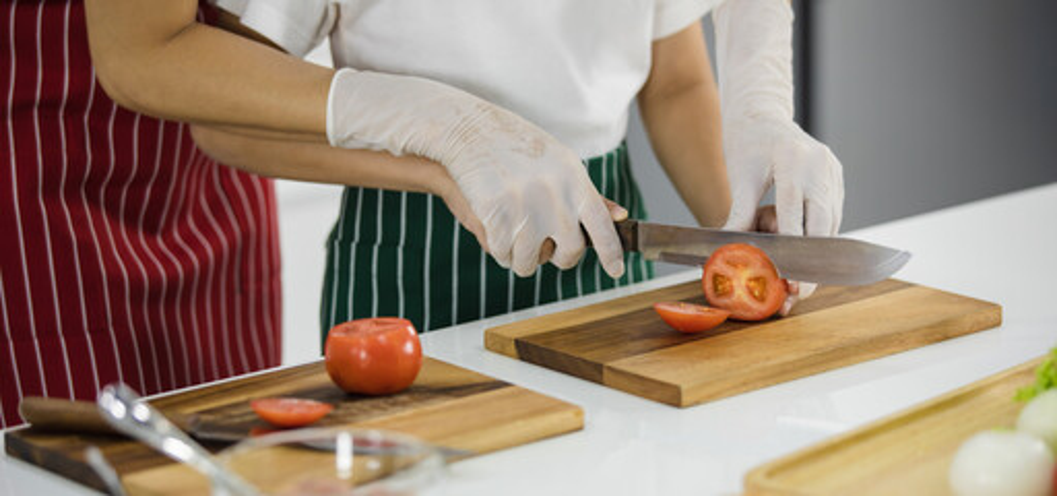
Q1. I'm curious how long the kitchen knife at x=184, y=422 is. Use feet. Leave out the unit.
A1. 0.9

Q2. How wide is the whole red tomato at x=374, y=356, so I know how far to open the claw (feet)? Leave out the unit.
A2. 0.2

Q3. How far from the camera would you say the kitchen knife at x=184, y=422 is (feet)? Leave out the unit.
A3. 4.1

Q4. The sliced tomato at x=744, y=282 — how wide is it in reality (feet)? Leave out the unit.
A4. 0.2

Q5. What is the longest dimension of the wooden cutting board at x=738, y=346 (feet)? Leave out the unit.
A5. 1.2

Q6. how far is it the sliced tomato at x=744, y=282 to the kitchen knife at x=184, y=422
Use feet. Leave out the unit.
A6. 1.4

